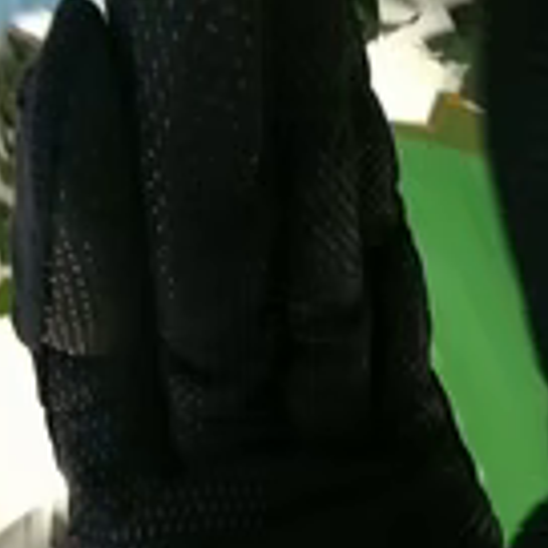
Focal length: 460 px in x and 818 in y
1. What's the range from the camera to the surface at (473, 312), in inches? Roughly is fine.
That's 44 inches.
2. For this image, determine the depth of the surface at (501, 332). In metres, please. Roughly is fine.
Its depth is about 1.10 metres.
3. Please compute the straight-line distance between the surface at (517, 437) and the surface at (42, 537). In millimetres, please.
Straight line: 3528 millimetres.
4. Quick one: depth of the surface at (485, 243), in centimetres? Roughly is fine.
111 centimetres from the camera.
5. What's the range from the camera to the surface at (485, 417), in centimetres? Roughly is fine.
Roughly 112 centimetres from the viewpoint.
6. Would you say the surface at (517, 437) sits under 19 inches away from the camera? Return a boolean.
false
